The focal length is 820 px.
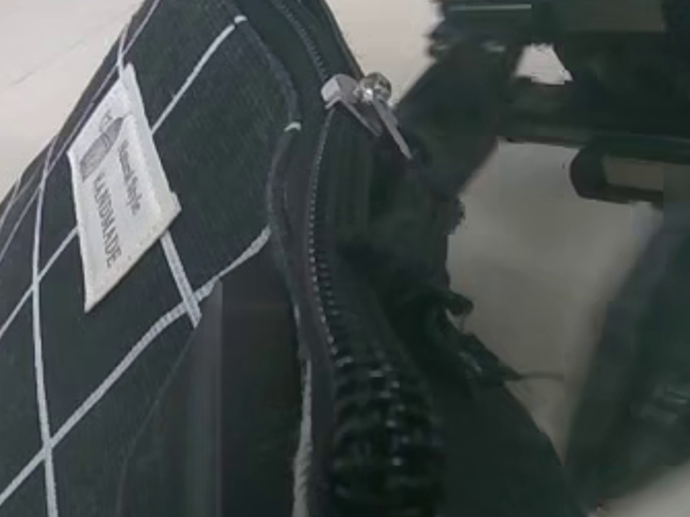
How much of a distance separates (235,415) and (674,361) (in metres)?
0.06

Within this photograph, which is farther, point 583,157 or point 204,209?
point 583,157

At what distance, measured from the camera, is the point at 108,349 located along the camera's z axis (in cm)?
13.2

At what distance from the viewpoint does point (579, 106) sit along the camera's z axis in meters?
0.17

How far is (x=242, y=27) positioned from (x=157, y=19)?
38mm

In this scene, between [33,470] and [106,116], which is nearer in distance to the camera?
[33,470]

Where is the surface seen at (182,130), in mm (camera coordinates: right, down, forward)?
(-28, -22, 139)

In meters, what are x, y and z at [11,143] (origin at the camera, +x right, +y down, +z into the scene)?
(-0.135, -0.047, 0.313)

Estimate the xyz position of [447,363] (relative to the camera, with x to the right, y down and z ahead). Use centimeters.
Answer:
(0.9, 0.9, 7.4)

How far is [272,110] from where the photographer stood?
11.7cm

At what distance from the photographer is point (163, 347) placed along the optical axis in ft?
0.39

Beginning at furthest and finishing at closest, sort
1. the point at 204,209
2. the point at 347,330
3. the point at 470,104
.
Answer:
1. the point at 470,104
2. the point at 204,209
3. the point at 347,330

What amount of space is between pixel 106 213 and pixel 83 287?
15mm

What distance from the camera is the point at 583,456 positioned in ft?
0.34

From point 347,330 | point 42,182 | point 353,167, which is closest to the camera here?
point 347,330

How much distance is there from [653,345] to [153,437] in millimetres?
63

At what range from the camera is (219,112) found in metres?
0.13

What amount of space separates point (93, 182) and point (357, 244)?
99 millimetres

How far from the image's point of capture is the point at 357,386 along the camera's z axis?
0.211 ft

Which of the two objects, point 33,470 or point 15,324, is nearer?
point 33,470

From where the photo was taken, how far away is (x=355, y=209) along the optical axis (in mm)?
86

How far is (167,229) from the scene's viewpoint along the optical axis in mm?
130
